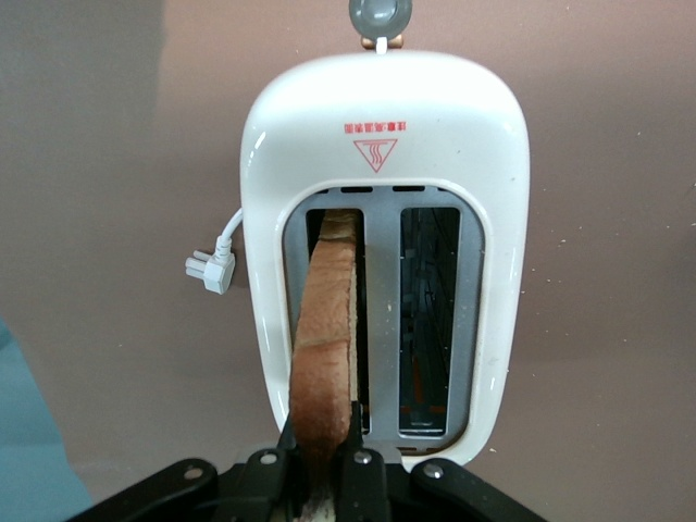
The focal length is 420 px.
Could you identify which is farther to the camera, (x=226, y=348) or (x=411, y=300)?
(x=226, y=348)

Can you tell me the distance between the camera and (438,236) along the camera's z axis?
0.632 ft

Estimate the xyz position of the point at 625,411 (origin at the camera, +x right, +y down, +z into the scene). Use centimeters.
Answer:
(26.8, 14.3, 40.9)

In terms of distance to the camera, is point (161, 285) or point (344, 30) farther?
point (161, 285)

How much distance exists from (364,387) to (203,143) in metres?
0.232

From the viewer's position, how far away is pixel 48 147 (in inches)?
13.57

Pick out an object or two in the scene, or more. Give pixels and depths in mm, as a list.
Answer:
- slice (325, 337): 142 mm

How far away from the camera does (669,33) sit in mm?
284

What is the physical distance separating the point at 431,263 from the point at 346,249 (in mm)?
45

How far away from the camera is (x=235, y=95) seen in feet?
1.045

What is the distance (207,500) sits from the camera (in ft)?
0.351

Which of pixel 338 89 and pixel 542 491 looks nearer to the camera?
pixel 338 89

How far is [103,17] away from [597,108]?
0.366m

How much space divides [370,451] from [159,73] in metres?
0.317

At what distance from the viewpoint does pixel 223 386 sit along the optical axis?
1.411 feet

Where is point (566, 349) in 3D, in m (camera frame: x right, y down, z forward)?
(0.198, 0.077, 0.386)

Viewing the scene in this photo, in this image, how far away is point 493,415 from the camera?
0.723 ft

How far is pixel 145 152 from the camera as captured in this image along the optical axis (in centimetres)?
34.1
